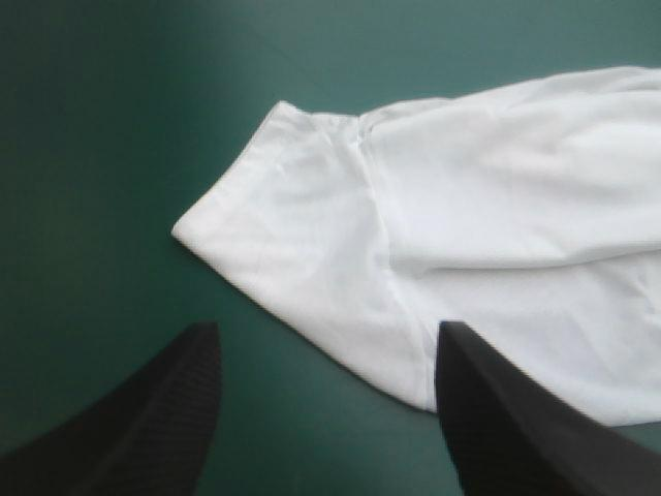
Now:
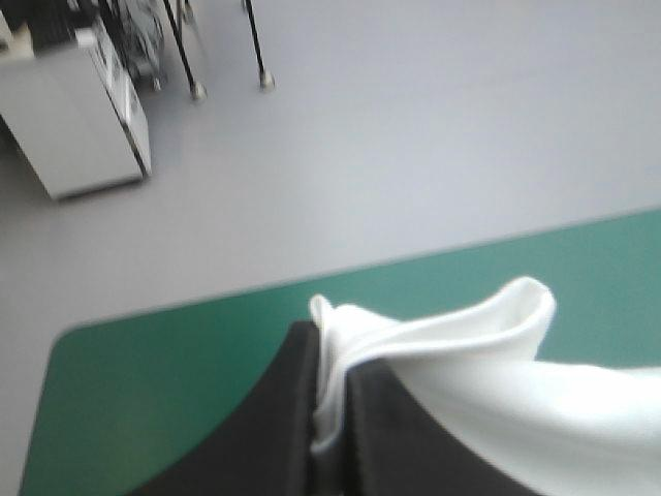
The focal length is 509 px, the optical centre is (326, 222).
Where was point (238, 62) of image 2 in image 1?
out of view
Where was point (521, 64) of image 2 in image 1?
out of view
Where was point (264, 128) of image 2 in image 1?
out of view
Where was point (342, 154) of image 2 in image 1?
out of view
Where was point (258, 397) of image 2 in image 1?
on the gripper
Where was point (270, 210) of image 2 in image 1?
out of view
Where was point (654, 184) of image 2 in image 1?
out of view
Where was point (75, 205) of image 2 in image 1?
out of view
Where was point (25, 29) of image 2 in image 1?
out of view
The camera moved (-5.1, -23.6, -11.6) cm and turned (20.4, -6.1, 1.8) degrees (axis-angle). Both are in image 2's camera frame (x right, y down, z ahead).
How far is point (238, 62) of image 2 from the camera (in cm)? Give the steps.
Match in image 1: out of view, so can't triangulate
Estimated depth ≈ 277.8 cm
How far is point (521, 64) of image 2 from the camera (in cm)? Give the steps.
Match in image 1: out of view, so can't triangulate
Estimated depth ≈ 248.1 cm
